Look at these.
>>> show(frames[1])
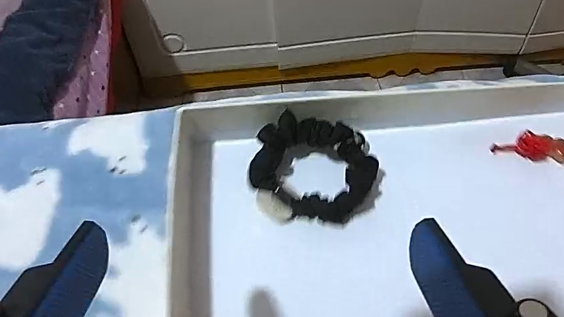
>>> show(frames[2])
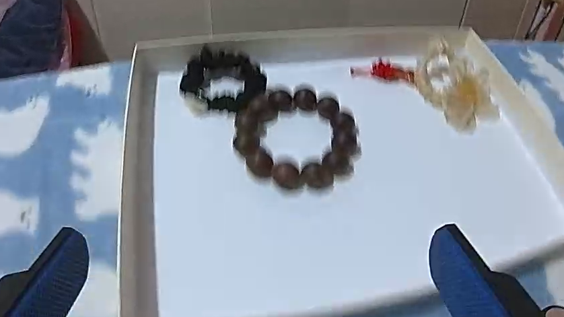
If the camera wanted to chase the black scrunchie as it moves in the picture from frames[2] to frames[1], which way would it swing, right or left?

right

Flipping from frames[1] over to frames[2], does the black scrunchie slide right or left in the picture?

left

